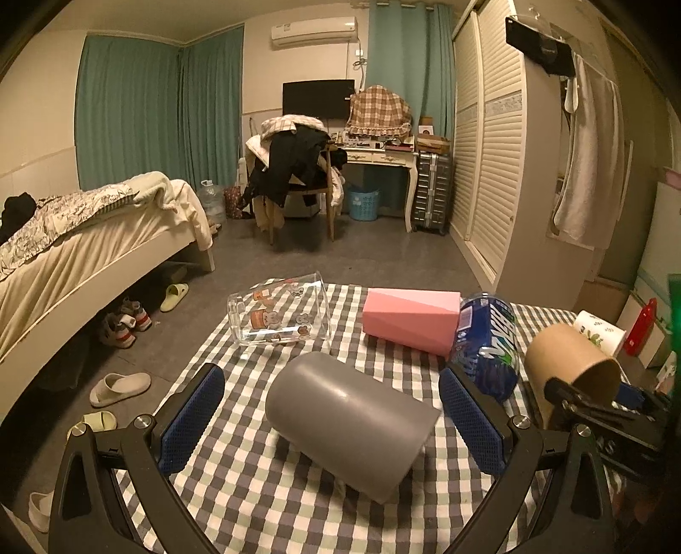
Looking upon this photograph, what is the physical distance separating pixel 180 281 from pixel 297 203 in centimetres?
125.7

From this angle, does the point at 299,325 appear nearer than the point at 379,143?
Yes

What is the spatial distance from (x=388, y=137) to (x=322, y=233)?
3.488ft

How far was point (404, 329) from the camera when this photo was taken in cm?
24.5

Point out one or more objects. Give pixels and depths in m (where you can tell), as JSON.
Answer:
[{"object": "table", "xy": [238, 490], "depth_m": 0.135}, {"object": "grey cup", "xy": [344, 425], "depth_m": 0.128}, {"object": "pink faceted cup", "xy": [410, 319], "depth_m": 0.241}, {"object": "clear printed glass", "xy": [278, 315]}]

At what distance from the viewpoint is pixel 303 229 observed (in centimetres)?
217.1

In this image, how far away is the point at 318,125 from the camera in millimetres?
1429

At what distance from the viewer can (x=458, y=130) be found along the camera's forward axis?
6.090 feet

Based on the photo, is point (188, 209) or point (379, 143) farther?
point (379, 143)

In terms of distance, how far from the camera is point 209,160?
106.13 inches

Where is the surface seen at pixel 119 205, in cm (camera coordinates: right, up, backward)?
(-85.4, 34.8, -75.7)

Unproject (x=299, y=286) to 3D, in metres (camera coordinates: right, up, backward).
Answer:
(-0.030, 0.005, -0.248)

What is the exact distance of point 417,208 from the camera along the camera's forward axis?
2082 mm

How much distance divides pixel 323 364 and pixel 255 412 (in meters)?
0.09

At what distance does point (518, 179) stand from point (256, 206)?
1.72m

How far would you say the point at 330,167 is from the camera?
64.72 inches

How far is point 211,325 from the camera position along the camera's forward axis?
1083 millimetres

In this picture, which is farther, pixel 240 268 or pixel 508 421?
pixel 240 268
